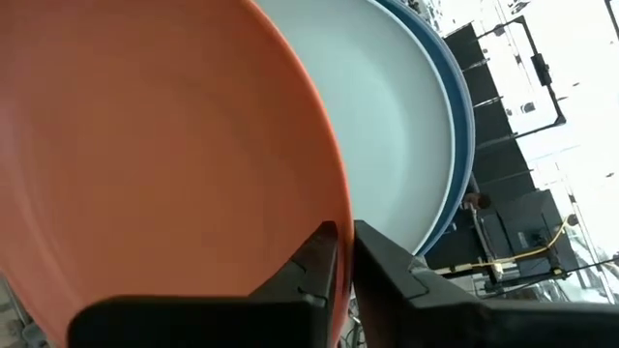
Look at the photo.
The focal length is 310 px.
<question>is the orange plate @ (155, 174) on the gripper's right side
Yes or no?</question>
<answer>No.</answer>
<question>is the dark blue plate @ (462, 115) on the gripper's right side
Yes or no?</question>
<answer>Yes.</answer>
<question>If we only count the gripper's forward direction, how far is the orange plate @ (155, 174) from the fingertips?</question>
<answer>3 centimeters forward.</answer>
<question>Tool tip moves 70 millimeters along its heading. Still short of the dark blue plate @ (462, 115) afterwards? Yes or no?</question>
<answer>Yes.</answer>
